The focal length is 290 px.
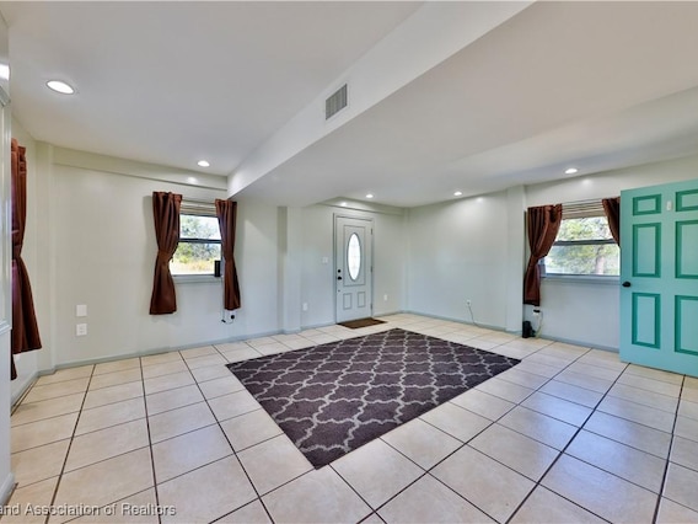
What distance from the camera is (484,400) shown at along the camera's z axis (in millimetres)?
2652

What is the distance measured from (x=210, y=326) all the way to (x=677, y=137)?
585 cm

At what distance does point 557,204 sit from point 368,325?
11.9 feet

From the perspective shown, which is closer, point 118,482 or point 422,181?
point 118,482

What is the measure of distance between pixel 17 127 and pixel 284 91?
2657 mm

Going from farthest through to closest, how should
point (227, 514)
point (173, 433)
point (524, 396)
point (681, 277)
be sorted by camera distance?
point (681, 277) > point (524, 396) > point (173, 433) > point (227, 514)

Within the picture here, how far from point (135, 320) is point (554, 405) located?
15.5 feet

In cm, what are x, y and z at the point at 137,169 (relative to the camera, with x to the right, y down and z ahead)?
(-271, -118, 368)

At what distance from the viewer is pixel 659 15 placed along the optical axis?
1112 millimetres

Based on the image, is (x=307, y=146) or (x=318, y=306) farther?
(x=318, y=306)

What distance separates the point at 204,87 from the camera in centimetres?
212

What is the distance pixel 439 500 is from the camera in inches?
61.3

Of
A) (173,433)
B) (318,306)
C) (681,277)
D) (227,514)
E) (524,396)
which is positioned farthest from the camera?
(318,306)

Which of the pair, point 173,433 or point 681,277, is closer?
point 173,433

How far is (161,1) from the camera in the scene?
1.40 metres

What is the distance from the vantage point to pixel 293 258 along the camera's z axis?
16.3 ft

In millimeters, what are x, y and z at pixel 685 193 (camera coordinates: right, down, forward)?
(3647, -740, 3210)

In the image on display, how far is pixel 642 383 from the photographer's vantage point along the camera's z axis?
3.01m

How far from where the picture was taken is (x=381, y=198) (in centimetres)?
574

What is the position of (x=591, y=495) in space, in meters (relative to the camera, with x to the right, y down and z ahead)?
(1.32, 1.27, 1.60)

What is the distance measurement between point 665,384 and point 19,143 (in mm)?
6760

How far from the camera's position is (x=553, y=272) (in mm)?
4553

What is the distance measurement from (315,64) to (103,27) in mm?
1160
